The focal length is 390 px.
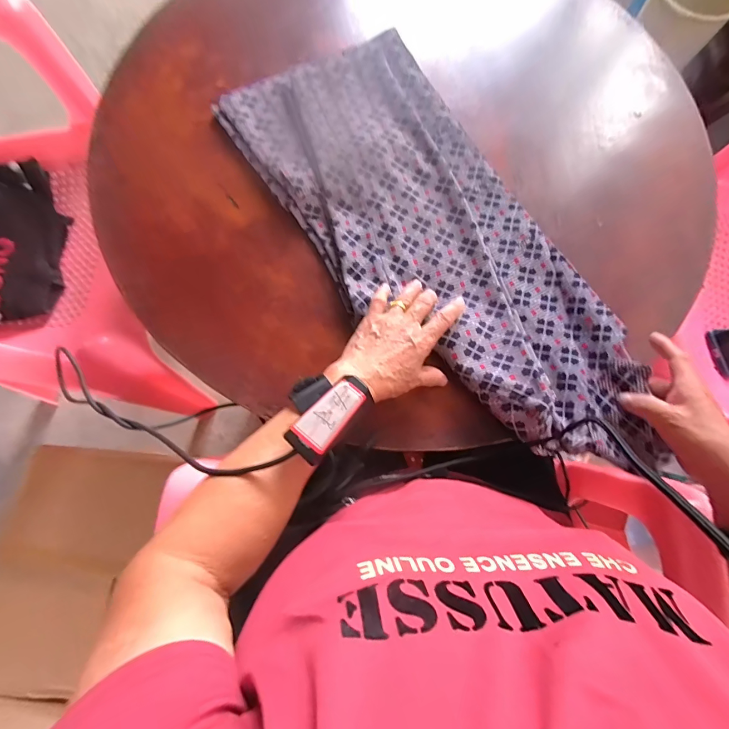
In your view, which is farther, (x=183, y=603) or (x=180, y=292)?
(x=180, y=292)

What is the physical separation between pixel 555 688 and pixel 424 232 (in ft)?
1.394

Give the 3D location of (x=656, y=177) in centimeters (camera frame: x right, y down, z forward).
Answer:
(37.2, -23.8, 49.5)

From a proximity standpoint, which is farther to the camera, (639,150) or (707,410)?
(639,150)

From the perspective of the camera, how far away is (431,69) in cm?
55.0

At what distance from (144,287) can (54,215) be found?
35.3 centimetres

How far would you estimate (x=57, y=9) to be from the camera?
1.108 metres

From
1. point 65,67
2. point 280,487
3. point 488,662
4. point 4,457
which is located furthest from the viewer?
point 4,457

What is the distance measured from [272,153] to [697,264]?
0.536 metres

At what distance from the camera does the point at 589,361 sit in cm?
42.8

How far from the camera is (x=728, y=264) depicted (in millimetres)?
661

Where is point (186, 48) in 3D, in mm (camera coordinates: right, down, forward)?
(-241, -429, 528)

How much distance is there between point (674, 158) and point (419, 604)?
614mm

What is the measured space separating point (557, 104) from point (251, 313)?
0.510m

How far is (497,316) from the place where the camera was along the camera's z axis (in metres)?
0.438

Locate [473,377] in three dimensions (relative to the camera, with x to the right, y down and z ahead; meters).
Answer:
(0.113, 0.013, 0.405)

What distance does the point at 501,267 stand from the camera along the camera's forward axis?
46.3 cm

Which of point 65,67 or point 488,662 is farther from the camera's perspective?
point 65,67

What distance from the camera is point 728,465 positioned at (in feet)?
1.075

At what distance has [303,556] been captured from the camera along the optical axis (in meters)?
0.257

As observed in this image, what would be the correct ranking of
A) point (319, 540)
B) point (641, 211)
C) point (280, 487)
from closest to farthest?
point (319, 540), point (280, 487), point (641, 211)

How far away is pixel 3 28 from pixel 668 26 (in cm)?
139.5

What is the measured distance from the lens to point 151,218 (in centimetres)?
46.3
